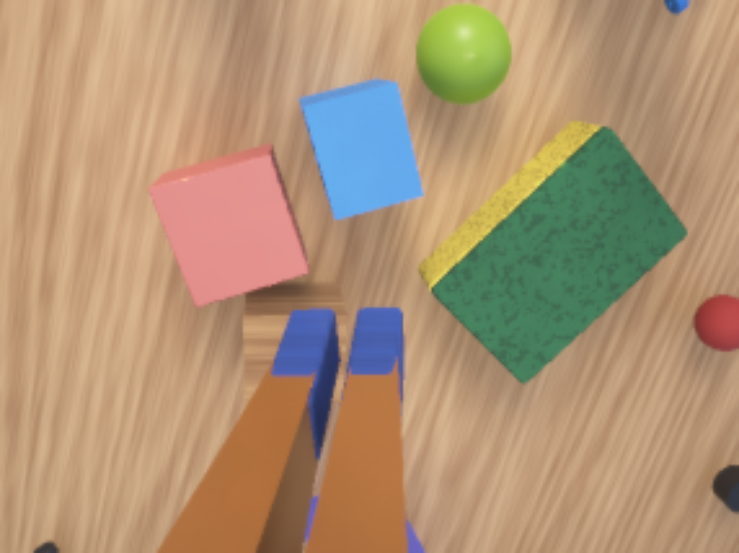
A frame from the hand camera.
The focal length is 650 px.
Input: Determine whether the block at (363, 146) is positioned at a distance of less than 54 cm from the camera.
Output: Yes
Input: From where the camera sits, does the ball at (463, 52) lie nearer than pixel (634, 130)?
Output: Yes
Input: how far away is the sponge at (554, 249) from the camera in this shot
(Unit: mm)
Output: 301 mm
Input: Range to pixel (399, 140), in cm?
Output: 25.9 cm
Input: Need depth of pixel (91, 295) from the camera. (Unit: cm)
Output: 32.1 cm
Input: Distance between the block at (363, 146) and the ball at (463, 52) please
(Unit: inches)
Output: 2.3 in
